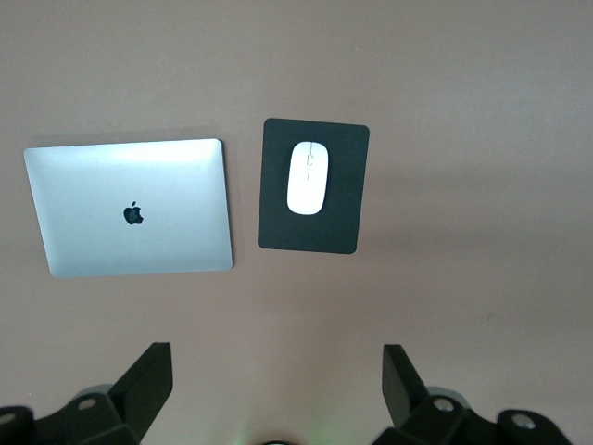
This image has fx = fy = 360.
How far must the end effector move forward until its tips are level with the mouse at (309, 159)?
Answer: 394 mm
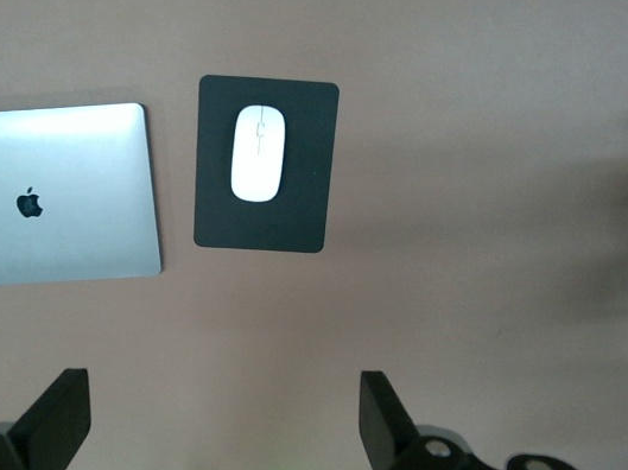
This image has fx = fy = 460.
How far must the end effector move forward until its tips are level with the mouse at (261, 125)?
Answer: 378 mm
